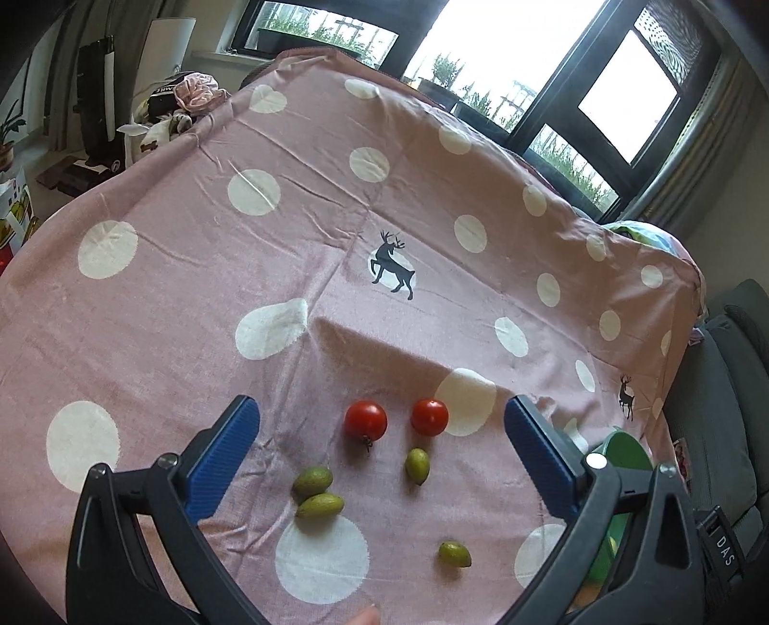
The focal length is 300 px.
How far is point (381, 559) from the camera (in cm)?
15.1
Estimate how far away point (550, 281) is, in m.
0.506
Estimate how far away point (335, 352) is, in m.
0.230
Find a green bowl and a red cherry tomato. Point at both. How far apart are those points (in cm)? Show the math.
Green bowl: pixel (620, 448), depth ~ 25.1 cm
Red cherry tomato: pixel (428, 413), depth ~ 22.7 cm
Offset in the image plane ~ 27.3 cm
Depth offset = 25.1 - 22.7 = 2.4 cm
Total distance = sqrt(offset in the image plane**2 + depth offset**2) = sqrt(27.3**2 + 2.4**2) = 27.4 cm
